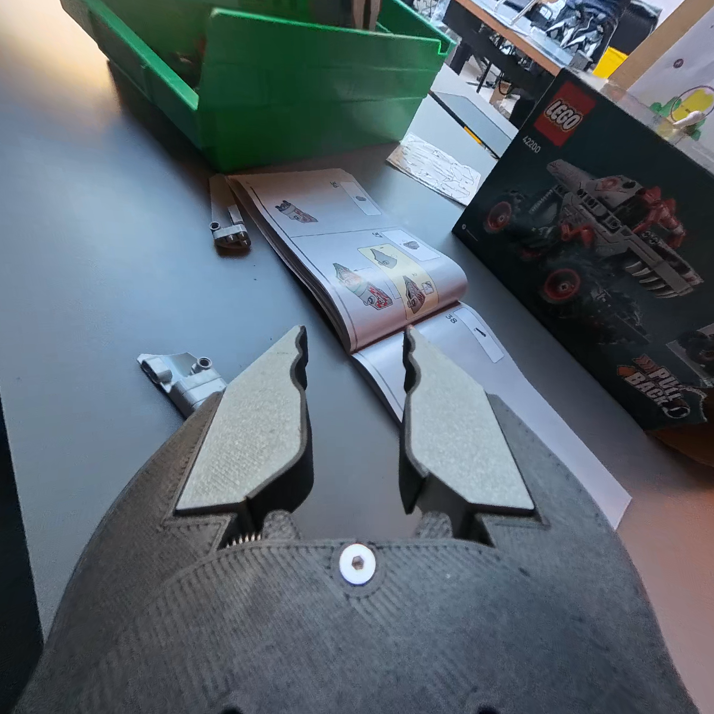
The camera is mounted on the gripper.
**Question:** Find the distance between the open instruction booklet at pixel column 366, row 263 and the camera.
**Answer:** 22.8 centimetres

**Question:** Compared with pixel column 295, row 392, is the green bin at pixel column 308, row 96 closer to the camera?
**Answer:** nope

**Question:** Which object, pixel column 114, row 239 or pixel column 651, row 480, has more distance to the camera?
**Answer:** pixel column 651, row 480

**Question:** Is pixel column 430, row 486 nearer to the point the photo was taken from than pixel column 81, row 56?
**Answer:** yep

